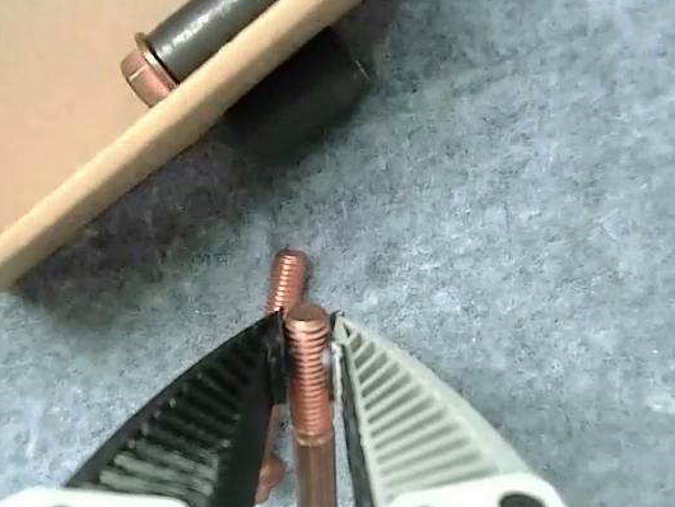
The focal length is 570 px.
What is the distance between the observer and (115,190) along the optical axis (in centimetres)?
13.3

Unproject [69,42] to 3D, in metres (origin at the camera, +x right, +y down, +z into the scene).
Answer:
(-0.069, -0.054, 0.146)

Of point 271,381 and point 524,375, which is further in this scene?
point 524,375

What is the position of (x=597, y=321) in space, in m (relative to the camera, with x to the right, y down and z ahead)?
(0.074, 0.019, 0.167)

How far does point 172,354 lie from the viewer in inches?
6.75

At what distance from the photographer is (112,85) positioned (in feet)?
0.49

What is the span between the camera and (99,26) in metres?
0.14

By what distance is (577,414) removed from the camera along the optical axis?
0.17 meters

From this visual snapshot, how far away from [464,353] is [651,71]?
0.293 ft

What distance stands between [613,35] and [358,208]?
0.08m

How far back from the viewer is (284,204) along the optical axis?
159mm

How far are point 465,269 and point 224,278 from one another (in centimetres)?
6.9

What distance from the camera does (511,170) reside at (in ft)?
0.51

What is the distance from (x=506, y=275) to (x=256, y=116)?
0.08 metres

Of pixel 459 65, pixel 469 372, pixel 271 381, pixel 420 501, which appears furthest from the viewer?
pixel 469 372

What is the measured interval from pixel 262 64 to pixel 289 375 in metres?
0.07

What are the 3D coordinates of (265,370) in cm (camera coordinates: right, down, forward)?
(-1.5, 2.4, 11.6)

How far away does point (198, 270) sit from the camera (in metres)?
0.16

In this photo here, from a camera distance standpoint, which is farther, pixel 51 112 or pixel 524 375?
pixel 524 375

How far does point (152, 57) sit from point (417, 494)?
10.5 cm

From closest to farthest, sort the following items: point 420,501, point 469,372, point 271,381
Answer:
point 420,501, point 271,381, point 469,372

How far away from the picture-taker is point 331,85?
0.443ft
